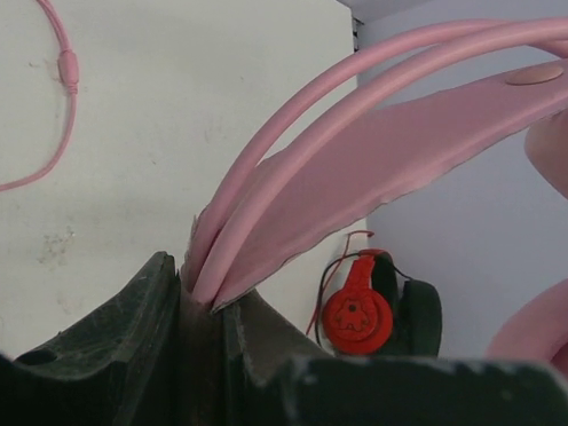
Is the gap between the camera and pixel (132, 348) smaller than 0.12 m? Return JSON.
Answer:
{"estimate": true}
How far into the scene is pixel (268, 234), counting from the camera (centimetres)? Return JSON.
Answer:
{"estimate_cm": 11.1}
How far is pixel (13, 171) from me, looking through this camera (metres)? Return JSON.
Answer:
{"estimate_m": 0.349}
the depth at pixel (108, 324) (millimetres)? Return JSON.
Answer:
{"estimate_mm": 87}
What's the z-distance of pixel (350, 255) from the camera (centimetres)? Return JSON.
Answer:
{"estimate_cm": 71.1}
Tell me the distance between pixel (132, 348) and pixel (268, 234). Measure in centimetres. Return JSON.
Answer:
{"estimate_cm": 4.4}
